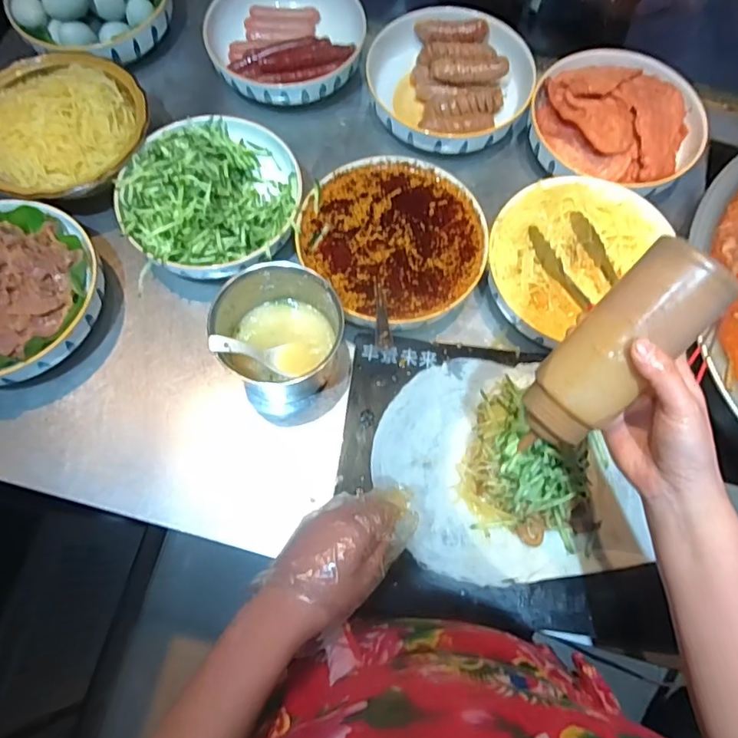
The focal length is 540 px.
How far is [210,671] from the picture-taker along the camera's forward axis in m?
0.373

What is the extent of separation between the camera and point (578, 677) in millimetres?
459

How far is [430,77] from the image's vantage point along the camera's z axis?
76.4 cm

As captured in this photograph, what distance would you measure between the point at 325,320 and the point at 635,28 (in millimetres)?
788

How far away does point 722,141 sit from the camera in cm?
79.6

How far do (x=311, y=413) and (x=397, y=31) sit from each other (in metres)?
0.574

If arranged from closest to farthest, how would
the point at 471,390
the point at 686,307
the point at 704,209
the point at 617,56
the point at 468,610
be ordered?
the point at 686,307, the point at 468,610, the point at 471,390, the point at 704,209, the point at 617,56

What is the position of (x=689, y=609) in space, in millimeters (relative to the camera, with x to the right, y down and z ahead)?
(223, 167, 377)

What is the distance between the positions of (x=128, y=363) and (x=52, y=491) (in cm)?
16.4

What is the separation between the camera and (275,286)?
62.5 cm

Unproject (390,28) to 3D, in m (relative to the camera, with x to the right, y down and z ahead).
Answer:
(0.032, -0.498, 0.791)

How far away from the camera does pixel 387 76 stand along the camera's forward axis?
2.634 ft

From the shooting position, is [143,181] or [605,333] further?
[143,181]

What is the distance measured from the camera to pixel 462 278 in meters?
0.639

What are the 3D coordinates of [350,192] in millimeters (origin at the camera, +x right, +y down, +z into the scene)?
(-23, -223, 683)

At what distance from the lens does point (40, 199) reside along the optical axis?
66.5cm

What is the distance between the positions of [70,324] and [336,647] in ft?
1.458

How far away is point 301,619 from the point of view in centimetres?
39.4

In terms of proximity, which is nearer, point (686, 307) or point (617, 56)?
point (686, 307)

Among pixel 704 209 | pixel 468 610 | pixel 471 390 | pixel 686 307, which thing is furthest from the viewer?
pixel 704 209

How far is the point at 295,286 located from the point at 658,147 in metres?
0.515

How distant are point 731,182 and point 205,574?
127.2 centimetres

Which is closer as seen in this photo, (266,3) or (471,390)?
(471,390)
